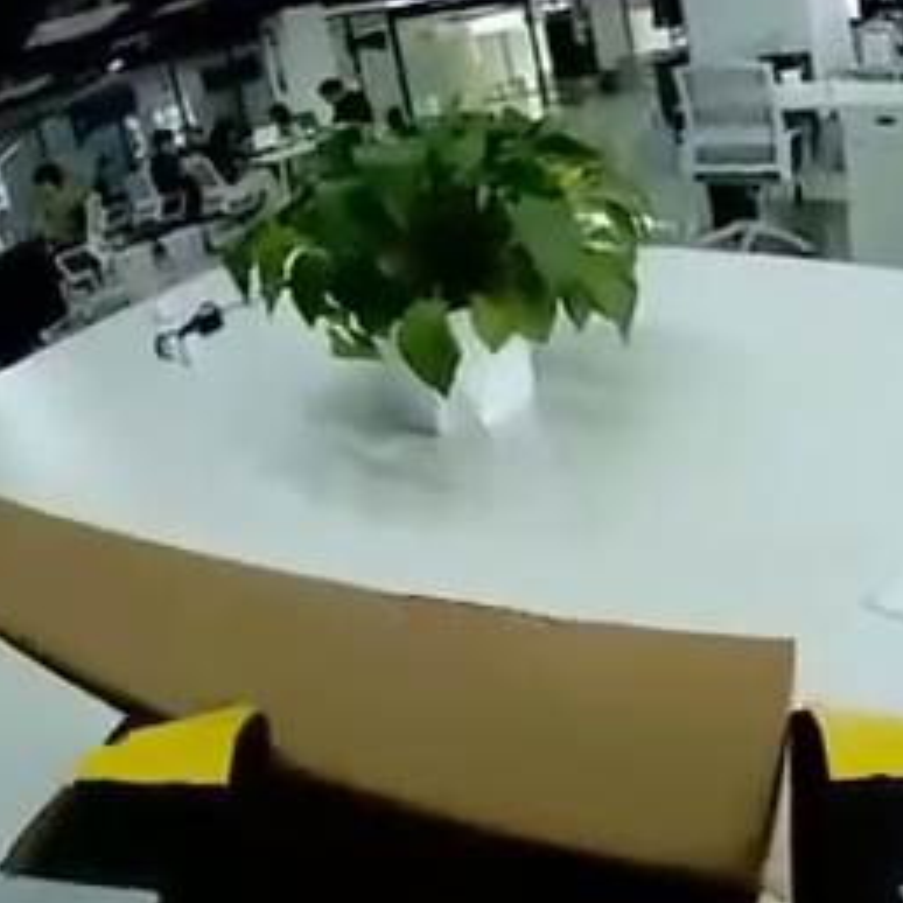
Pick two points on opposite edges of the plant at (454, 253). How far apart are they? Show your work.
Actual size ≈ 37.1 cm
Edges: (239, 284), (641, 228)
Apparent size = √((641 − 239)² + (284 − 228)²) = 406 px
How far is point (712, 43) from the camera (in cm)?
496.0
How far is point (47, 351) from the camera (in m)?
1.35
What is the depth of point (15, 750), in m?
0.39
